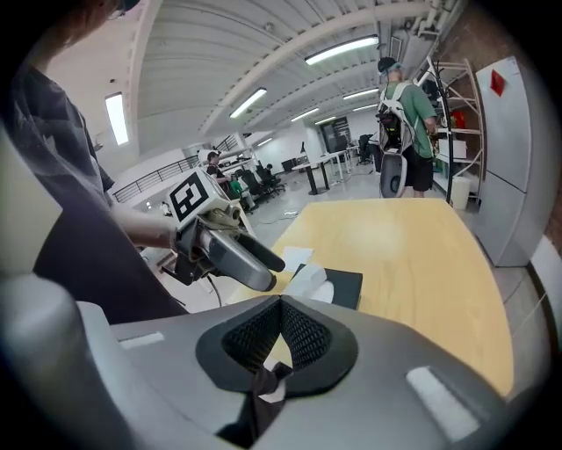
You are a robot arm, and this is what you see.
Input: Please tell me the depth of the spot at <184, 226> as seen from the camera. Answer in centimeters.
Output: Depth: 14.3 cm.
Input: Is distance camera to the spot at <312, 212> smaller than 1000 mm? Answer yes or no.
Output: yes
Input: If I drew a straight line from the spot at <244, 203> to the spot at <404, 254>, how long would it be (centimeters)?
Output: It comes to 396.5 cm.
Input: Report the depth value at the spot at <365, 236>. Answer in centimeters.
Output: Maybe 33.5 cm.
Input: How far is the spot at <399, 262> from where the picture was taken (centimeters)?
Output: Close to 22.9 cm.
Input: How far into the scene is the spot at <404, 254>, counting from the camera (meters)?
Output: 0.238 m or so.
